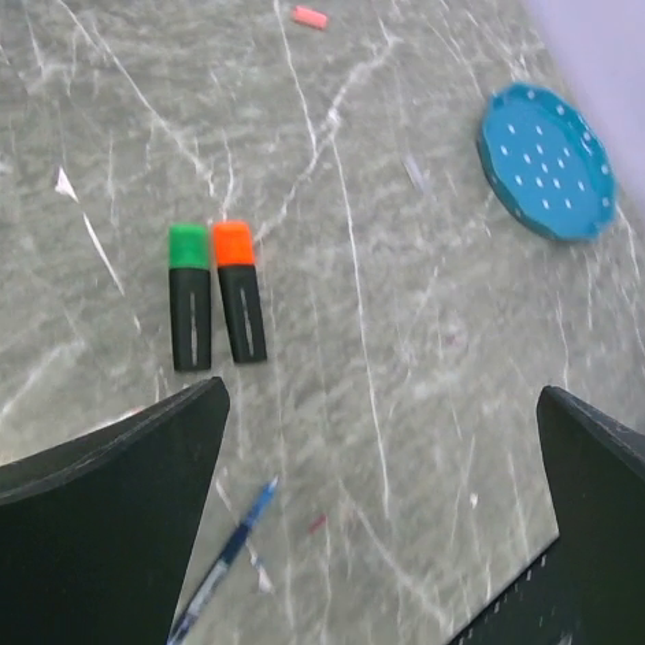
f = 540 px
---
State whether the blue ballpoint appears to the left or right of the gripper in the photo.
left
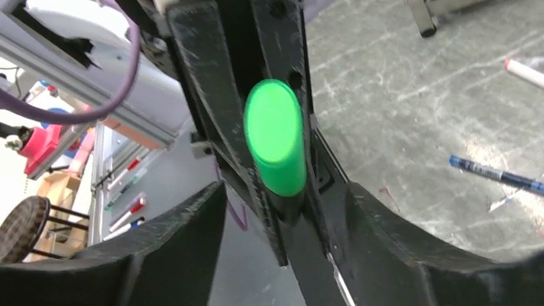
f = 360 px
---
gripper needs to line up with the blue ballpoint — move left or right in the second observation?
right
